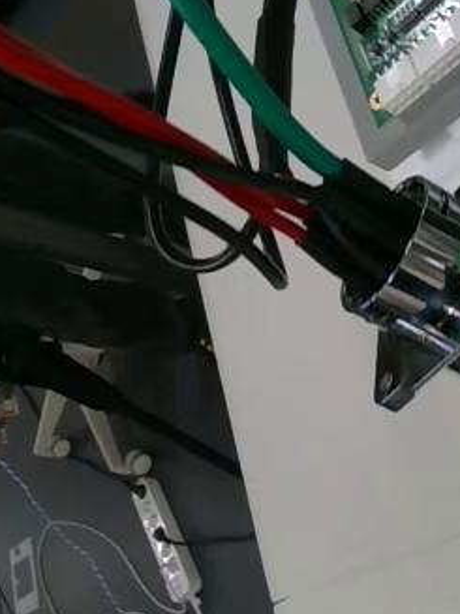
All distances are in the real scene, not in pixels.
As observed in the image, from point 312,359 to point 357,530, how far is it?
4.80 inches

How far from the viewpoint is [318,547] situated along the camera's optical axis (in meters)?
0.48

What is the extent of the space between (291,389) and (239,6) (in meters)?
0.34

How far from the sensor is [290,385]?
20.71 inches

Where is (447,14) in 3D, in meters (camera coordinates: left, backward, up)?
(-0.086, -0.291, 0.116)

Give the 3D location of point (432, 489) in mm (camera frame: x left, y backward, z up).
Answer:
(-120, -422, -108)

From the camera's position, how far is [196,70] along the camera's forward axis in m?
0.68

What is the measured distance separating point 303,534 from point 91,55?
6.786 feet

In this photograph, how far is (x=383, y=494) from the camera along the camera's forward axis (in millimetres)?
448

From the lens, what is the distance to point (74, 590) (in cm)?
259.2

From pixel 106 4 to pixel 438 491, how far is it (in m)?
2.16

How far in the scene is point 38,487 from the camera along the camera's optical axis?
2.90 meters

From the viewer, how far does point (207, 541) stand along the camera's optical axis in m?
2.12

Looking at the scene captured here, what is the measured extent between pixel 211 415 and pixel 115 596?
0.78 meters

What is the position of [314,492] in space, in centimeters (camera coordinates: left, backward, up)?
(-5.7, -49.1, -12.6)

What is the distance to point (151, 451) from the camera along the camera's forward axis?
2.41 metres

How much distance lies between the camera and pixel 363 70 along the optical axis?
32.6 cm

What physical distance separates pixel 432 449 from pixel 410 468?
20 mm
